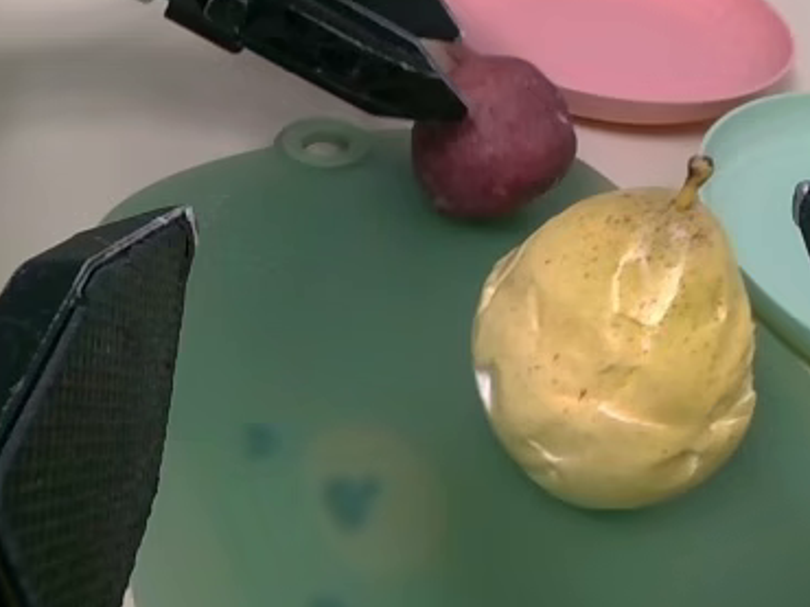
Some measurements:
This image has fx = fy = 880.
For the green board at (351, 548) versus the yellow pear in the camera frame, the vertical direction is down.
For the yellow pear to get to the green board at (351, 548), it must be dragged across the image to the left.
